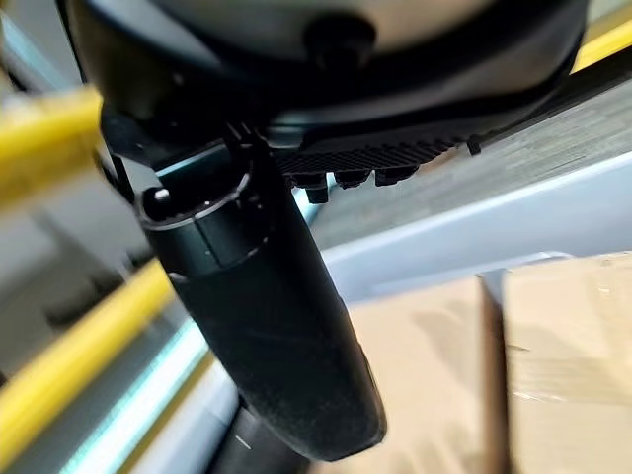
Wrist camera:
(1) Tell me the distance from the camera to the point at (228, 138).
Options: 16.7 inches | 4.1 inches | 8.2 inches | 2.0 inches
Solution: 2.0 inches
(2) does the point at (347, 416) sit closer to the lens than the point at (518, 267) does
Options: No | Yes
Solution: Yes
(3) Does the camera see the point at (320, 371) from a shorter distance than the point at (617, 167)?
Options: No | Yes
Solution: Yes
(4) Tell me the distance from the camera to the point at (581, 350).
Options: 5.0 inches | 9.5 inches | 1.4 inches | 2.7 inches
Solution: 9.5 inches
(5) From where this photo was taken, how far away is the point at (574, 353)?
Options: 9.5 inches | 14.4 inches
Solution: 9.5 inches
